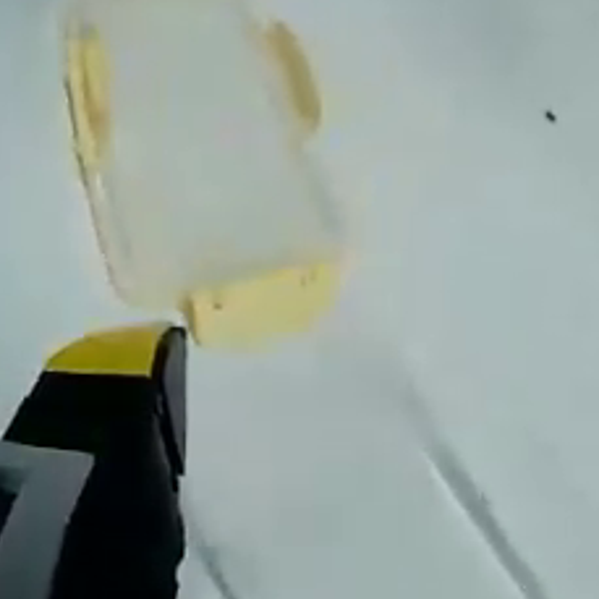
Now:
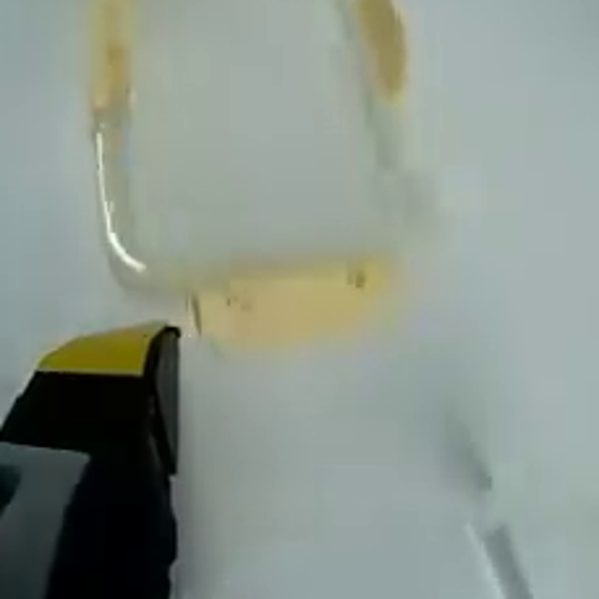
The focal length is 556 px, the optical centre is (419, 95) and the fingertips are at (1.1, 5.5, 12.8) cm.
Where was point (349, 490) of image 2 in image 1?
[328, 454]
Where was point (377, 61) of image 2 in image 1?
[299, 103]
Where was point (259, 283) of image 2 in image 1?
[230, 288]
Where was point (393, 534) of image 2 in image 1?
[372, 492]
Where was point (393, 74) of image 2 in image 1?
[312, 111]
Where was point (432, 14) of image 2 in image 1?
[336, 57]
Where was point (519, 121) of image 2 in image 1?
[424, 143]
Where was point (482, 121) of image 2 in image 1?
[392, 145]
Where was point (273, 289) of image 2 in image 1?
[238, 289]
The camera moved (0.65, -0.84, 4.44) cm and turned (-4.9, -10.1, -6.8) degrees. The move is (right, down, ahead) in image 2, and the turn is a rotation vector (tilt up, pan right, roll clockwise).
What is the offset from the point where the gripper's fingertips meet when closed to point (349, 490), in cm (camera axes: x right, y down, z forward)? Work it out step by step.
Match in image 1: (328, 454)
Lens distortion: too large to triangulate
Depth ≈ 13.8 cm
Right of the camera ≈ -2.1 cm
Down from the camera ≈ 12.1 cm
From the fingertips = (right, down, depth) - fingertips = (-2.1, 12.1, 13.8) - (1.1, 5.5, 12.8) = (-3.2, 6.6, 1.0) cm
Would the fingertips close on that exact spot? no
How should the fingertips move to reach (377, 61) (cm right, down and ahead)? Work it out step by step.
Match in image 1: (299, 103)
Lens distortion: too large to triangulate
Depth ≈ 20.7 cm
Right of the camera = (x - centre x) × depth / focal length = (377 - 419) × 20.7 / 556 = -1.6 cm
Down from the camera = (y - centre y) × depth / focal length = (61 - 95) × 20.7 / 556 = -1.3 cm
From the fingertips = (right, down, depth) - fingertips = (-1.6, -1.3, 20.7) - (1.1, 5.5, 12.8) = (-2.7, -6.8, 7.9) cm
Would the fingertips close on that exact spot? no
